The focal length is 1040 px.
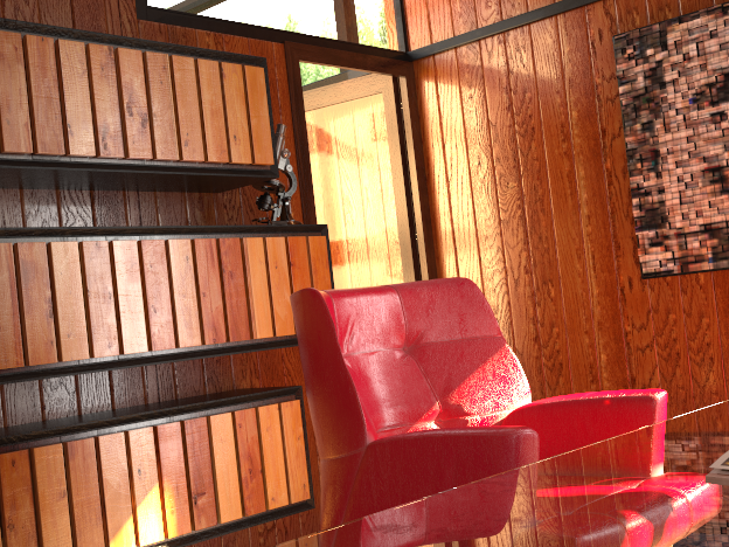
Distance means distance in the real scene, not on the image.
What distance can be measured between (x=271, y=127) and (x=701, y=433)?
1979 millimetres

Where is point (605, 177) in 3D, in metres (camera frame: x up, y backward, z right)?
(0.35, -3.80, 0.88)

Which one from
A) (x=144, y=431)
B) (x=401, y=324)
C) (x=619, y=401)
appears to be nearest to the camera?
(x=619, y=401)

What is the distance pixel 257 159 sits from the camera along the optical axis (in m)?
3.23

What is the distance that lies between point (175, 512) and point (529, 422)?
107cm

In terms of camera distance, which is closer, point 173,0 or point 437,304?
point 437,304

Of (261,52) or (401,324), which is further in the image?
(261,52)

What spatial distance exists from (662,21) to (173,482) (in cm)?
224

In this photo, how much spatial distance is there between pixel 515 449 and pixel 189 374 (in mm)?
1739

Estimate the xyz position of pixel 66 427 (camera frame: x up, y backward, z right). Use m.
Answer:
(-0.39, -2.65, -0.77)

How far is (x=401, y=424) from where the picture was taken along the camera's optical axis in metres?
2.40

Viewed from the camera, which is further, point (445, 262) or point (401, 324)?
point (445, 262)

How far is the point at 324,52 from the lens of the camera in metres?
3.97

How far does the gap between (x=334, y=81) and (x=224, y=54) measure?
1.49 meters

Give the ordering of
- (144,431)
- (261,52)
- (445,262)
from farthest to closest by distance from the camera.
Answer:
(445,262)
(261,52)
(144,431)

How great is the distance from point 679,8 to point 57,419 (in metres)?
2.45

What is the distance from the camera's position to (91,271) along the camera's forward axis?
108 inches

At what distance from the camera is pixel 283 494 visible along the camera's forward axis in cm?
315

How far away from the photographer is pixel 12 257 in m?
2.57

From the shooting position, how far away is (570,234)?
3.91 m

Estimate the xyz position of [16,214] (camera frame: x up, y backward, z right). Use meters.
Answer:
(0.17, -2.94, -0.99)

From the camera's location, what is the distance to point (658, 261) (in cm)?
360

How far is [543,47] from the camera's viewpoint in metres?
3.95
